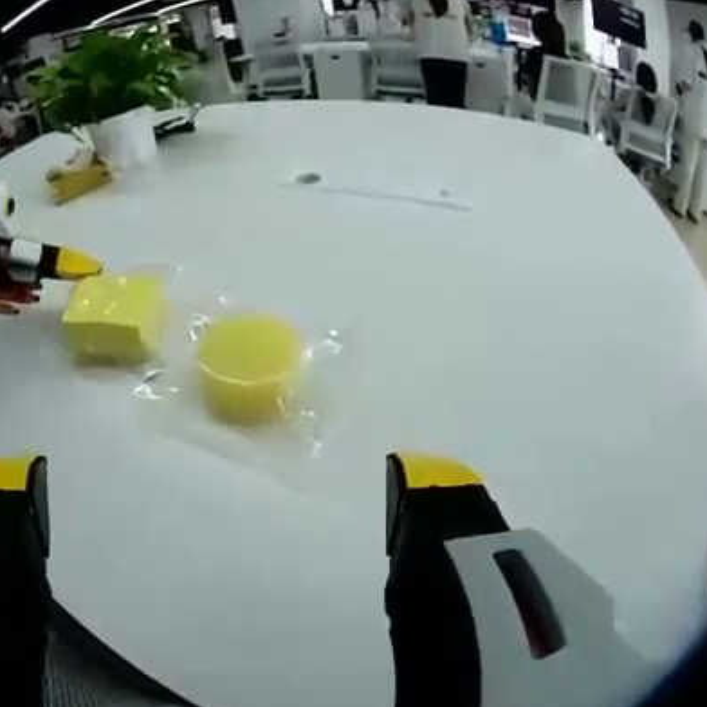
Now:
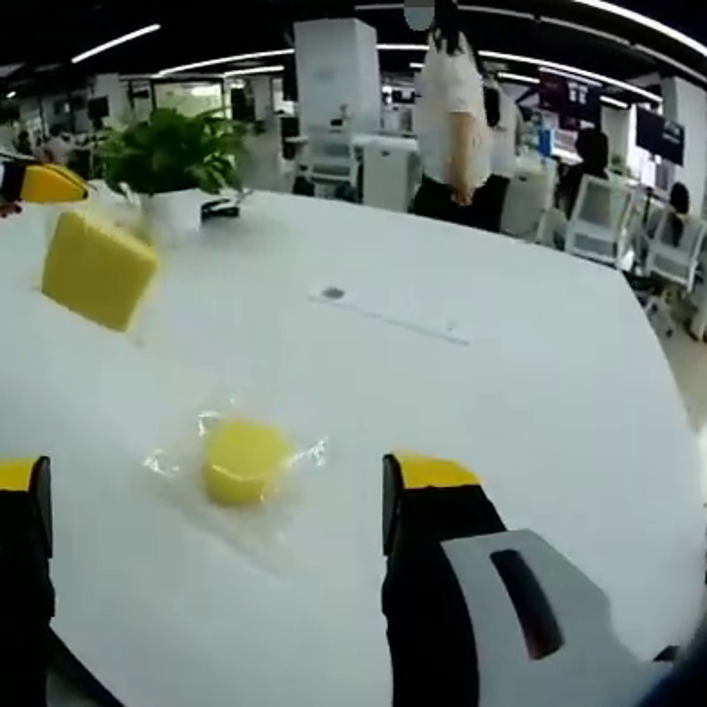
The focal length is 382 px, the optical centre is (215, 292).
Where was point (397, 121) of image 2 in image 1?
[342, 27]
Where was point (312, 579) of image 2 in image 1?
[361, 491]
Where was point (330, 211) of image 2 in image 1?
[291, 109]
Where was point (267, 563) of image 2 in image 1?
[303, 482]
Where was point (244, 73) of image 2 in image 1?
[178, 6]
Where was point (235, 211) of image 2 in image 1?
[190, 126]
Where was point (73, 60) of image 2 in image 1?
[2, 30]
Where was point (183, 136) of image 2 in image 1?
[120, 55]
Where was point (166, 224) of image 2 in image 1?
[120, 149]
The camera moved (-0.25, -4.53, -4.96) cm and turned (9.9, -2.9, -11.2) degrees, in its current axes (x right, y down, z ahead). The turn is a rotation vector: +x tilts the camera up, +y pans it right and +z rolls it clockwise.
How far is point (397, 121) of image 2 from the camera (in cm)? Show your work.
In image 1: (342, 27)
Lens distortion: too large to triangulate
Estimated depth ≈ 474.9 cm
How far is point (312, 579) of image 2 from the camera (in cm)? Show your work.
In image 1: (361, 491)
Lens distortion: too large to triangulate
Estimated depth ≈ 22.5 cm
